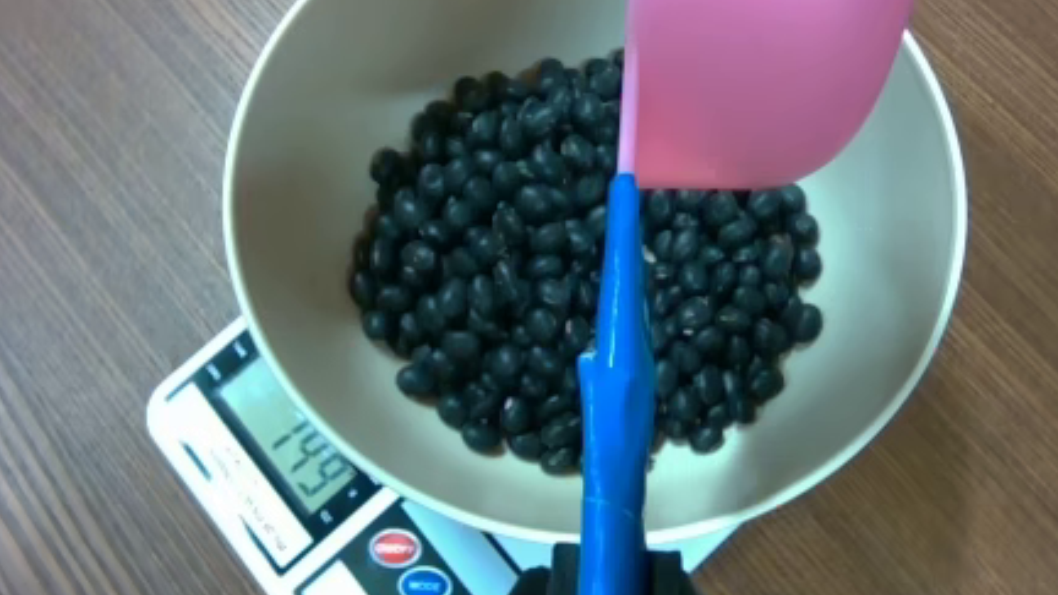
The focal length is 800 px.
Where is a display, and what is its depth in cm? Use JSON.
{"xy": [312, 466], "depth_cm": 24.3}
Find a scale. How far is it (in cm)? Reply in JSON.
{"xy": [388, 579], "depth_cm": 23.2}
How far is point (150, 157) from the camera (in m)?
0.289
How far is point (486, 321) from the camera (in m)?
0.212
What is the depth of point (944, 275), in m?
0.178
